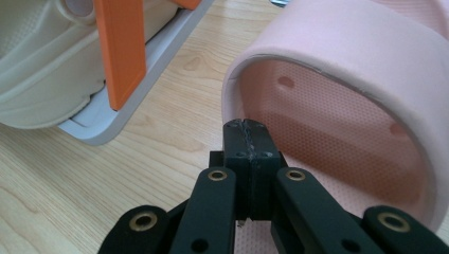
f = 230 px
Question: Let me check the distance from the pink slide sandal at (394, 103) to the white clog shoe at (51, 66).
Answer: approximately 18.2 centimeters

